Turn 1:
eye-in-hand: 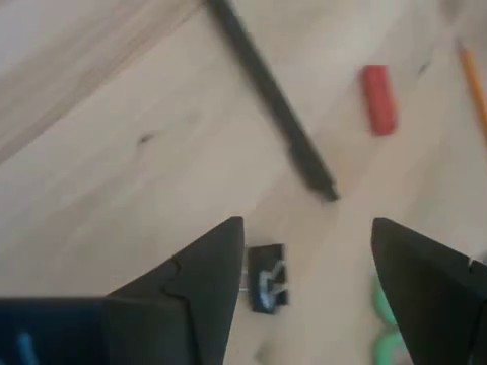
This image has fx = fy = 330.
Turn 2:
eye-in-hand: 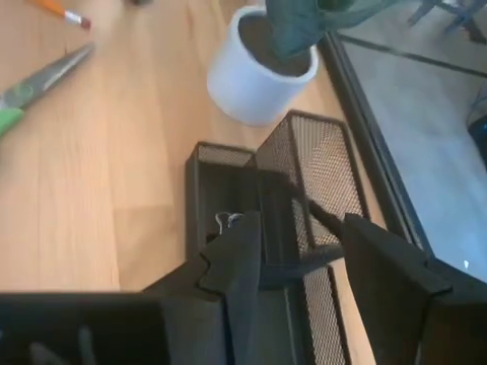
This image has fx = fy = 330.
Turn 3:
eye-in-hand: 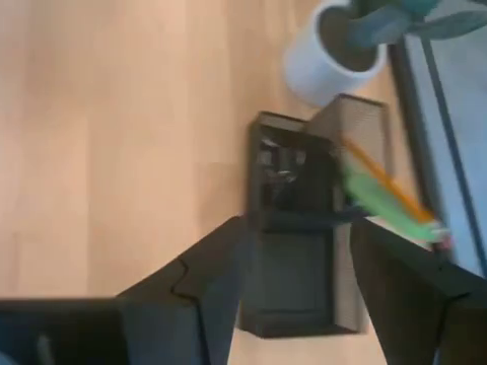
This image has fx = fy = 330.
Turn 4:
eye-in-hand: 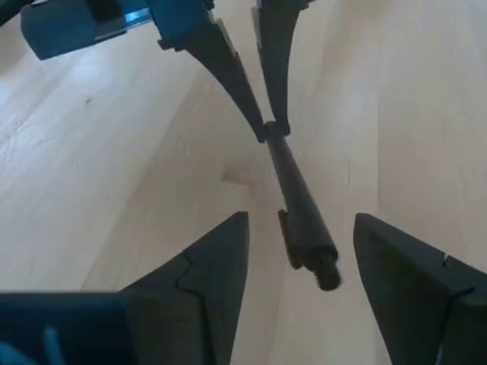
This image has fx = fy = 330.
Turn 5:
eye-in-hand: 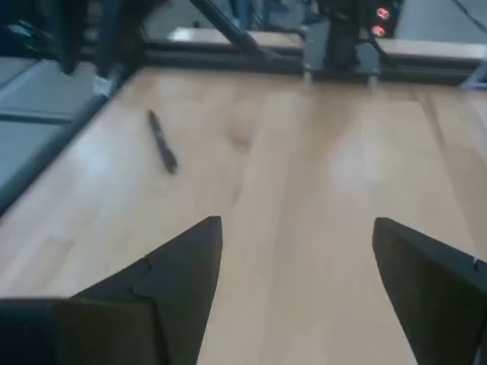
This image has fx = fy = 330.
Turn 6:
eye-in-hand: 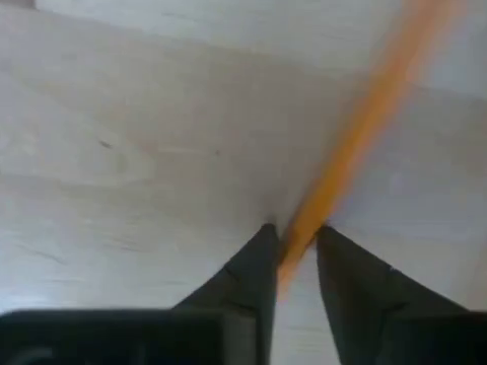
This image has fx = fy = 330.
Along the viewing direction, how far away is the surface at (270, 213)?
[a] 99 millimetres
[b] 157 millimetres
a
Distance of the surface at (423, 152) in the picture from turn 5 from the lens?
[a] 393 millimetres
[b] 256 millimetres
a
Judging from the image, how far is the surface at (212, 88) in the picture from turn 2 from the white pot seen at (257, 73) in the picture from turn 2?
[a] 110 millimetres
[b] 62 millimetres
b
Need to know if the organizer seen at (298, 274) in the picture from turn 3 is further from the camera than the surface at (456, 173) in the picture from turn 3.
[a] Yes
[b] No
b
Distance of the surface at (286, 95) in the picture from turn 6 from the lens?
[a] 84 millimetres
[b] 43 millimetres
a
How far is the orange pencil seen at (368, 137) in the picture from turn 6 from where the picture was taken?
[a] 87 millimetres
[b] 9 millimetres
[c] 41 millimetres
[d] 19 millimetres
a
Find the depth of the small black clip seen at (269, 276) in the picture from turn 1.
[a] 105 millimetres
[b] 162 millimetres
b
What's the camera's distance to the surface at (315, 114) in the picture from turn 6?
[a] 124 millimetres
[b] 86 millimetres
b
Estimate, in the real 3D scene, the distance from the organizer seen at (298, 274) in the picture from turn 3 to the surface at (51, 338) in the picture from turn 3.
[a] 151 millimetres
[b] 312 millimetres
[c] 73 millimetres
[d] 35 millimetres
b
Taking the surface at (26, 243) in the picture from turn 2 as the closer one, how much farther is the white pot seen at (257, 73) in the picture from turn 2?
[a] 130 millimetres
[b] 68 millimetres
b
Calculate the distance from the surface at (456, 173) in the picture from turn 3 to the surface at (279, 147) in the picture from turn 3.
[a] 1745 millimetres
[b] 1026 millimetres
a
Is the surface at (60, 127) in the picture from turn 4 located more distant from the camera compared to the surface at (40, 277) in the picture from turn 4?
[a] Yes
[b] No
a
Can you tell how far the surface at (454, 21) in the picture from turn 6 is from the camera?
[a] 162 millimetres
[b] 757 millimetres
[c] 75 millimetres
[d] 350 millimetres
c
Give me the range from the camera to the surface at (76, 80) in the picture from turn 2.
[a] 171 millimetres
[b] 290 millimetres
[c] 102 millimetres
b
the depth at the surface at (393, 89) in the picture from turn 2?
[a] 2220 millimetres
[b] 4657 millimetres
a
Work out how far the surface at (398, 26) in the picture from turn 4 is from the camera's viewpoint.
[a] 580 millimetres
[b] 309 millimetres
b
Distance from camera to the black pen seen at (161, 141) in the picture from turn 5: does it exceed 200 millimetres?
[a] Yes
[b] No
a
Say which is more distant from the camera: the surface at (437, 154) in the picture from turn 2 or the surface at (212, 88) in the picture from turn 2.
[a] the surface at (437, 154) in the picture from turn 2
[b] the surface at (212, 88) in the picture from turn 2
a
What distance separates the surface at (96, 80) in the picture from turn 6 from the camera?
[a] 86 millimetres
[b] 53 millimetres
a
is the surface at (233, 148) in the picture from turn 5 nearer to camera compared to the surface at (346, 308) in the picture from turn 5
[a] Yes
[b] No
b
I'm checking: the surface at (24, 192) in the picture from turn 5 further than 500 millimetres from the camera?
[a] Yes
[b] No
b
